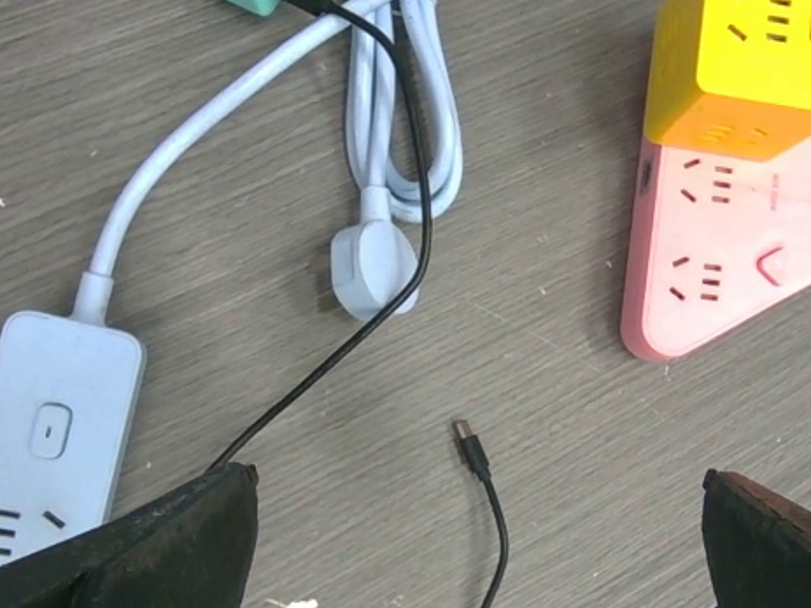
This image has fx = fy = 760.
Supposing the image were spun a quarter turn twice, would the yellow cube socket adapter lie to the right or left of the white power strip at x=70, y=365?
Left.
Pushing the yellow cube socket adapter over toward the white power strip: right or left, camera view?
Left.
